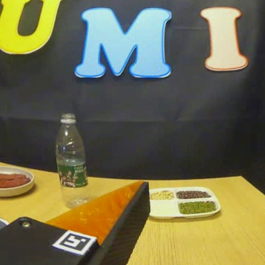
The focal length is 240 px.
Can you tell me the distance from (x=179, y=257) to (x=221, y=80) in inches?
25.47

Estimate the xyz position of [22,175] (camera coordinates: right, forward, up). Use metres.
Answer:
(-0.331, 0.635, -0.153)

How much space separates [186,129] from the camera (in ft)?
2.554

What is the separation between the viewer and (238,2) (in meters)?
0.681

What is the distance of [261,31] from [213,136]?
476 mm

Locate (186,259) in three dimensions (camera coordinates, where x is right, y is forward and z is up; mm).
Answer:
(57, 294, -214)

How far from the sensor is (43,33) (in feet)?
2.617

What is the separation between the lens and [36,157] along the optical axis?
837 millimetres

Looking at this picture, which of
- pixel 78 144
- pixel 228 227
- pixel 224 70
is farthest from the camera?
pixel 224 70

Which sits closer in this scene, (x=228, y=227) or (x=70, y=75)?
(x=228, y=227)

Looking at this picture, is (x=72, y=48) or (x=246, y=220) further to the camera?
(x=72, y=48)

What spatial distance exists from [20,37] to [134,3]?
0.480 metres

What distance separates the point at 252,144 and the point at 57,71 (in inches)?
29.54

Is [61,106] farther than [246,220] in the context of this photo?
Yes

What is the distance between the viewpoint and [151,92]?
0.781 m

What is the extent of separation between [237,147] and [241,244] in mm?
526

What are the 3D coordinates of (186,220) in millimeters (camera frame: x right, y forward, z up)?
(87, 414, -193)

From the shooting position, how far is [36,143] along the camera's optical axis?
0.832 meters

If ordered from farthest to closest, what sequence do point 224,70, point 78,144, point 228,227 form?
point 224,70, point 78,144, point 228,227

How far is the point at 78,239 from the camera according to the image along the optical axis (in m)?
0.090

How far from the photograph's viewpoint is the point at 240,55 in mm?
711

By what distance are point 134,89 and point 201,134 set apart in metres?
0.282

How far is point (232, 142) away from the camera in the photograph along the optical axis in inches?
30.08
